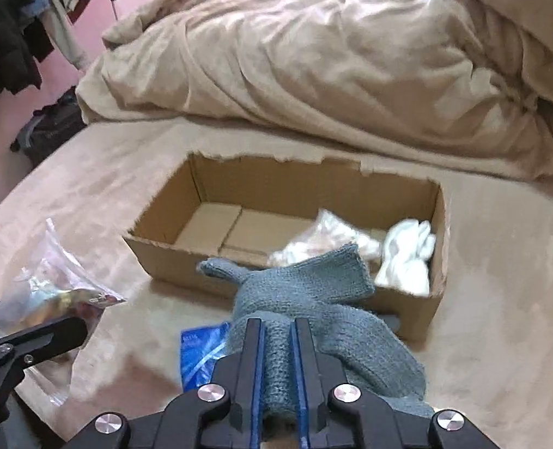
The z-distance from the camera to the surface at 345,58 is 16 in.
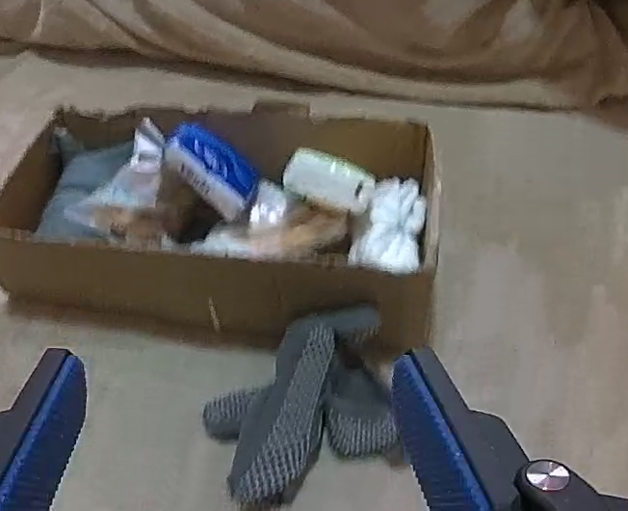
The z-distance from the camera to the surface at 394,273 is 11 in.
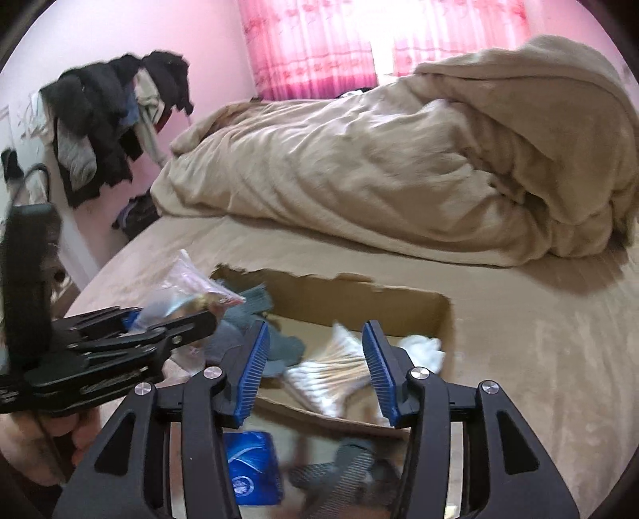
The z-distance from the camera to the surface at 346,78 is 78 in.
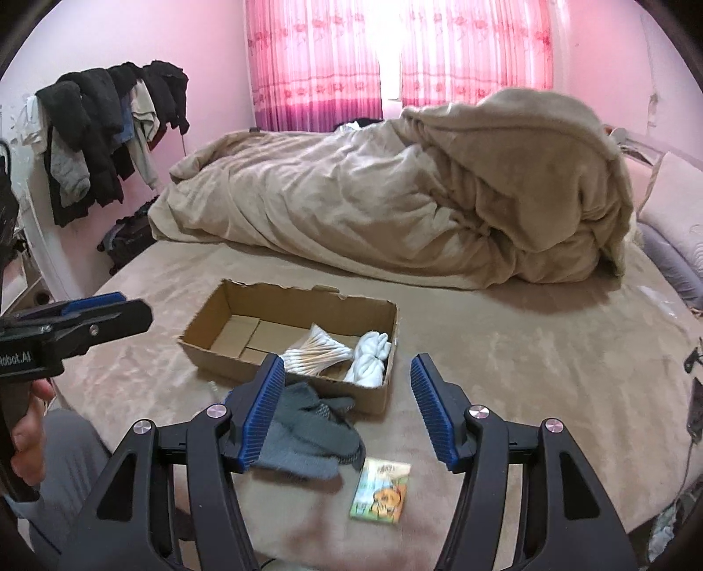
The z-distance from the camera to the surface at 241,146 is 29 in.
